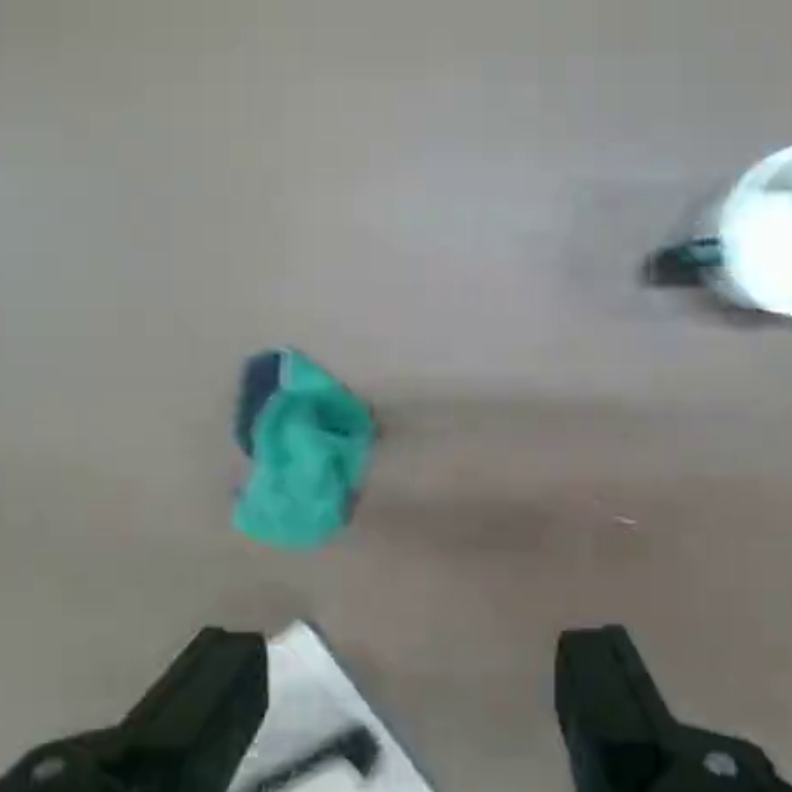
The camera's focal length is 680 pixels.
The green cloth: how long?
The real-world length of the green cloth comes to approximately 124 millimeters.
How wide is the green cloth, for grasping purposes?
The span of the green cloth from edge to edge is 82 millimeters.
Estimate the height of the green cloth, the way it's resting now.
As it sits, the green cloth is 45 millimeters tall.
